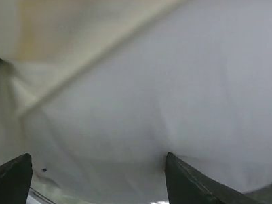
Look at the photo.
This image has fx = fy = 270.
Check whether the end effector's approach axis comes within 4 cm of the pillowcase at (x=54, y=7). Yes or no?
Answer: No.
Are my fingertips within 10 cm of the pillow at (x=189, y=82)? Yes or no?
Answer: Yes.
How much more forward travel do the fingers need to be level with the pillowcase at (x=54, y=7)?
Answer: Around 3.4 cm.
